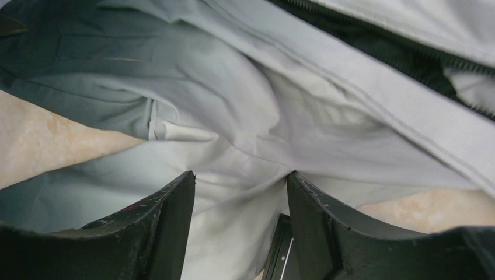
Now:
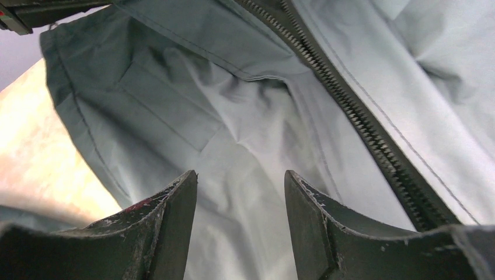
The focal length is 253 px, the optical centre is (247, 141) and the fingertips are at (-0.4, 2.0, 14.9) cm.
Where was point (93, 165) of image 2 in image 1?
[72, 106]
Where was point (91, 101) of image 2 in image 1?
[40, 75]
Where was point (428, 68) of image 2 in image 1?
out of view
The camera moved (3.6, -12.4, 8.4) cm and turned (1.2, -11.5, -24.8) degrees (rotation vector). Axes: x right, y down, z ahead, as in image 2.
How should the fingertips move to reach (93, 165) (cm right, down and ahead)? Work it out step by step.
In image 1: (72, 106)
Lens distortion: small
Corrected for the turn = (72, 106) rotated by (-1.2, 11.5, 24.8) degrees = (163, 62)
Parallax in y = 62 - 165 = -103 px
Pixels from centre = 62 - 141 = -79 px
Depth = (focal length * move down - pixels from centre * move ahead) / parallax = (253 * (-12.4) - (-79) * 8.4) / (-103) = (-3137.2 - (-663.6)) / (-103) = -2473.6 / (-103) = 24.0 cm
Right of the camera = (x - centre x) * depth / focal length = (93 - 247) * 24.0 / 253 = -14.6 cm
Down from the camera = (y - centre y) * depth / focal length = (165 - 141) * 24.0 / 253 = 2.3 cm
From the fingertips = (right, down, depth) - fingertips = (-14.6, 2.3, 24.0) - (-0.4, 2.0, 14.9) = (-14.2, 0.3, 9.1) cm
Between the fingers? no
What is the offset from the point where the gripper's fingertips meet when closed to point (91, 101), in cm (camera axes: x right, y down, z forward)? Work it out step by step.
In image 1: (40, 75)
Lens distortion: small
Corrected for the turn = (40, 75) rotated by (-1.2, 11.5, 24.8) degrees = (151, 27)
Parallax in y = 27 - 101 = -74 px
Pixels from centre = 27 - 141 = -114 px
Depth = (focal length * move down - pixels from centre * move ahead) / parallax = (253 * (-12.4) - (-114) * 8.4) / (-74) = (-3137.2 - (-957.6)) / (-74) = -2179.6 / (-74) = 29.5 cm
Right of the camera ≈ -18.4 cm
Down from the camera ≈ -4.7 cm
From the fingertips = (right, down, depth) - fingertips = (-18.4, -4.7, 29.5) - (-0.4, 2.0, 14.9) = (-18.0, -6.7, 14.6) cm
Between the fingers? no
